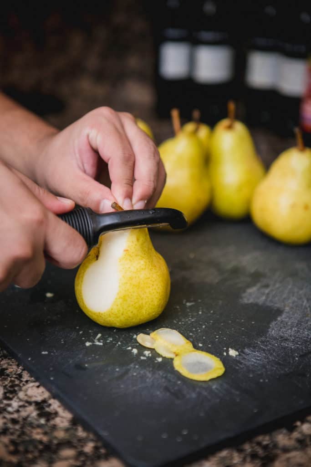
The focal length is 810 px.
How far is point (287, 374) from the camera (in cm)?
61.6
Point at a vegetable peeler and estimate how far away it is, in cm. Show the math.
Location: (120, 221)
Edge pixels: (62, 219), (185, 217)
Size in the image = sqrt((185 - 62)^2 + (219 - 217)^2) = 123 px
Actual size ≈ 9.6 cm
Depth = focal length * actual size / size in the image = 810 * 9.6 / 123 = 63.2 cm
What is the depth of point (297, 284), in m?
0.759
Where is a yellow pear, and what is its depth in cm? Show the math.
Location: (185, 173)
Edge pixels: (176, 109), (191, 223)
Size in the image = sqrt((191 - 176)^2 + (223 - 109)^2) = 115 px
Actual size ≈ 12.4 cm
Depth = focal length * actual size / size in the image = 810 * 12.4 / 115 = 87.3 cm
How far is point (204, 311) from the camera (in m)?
0.701
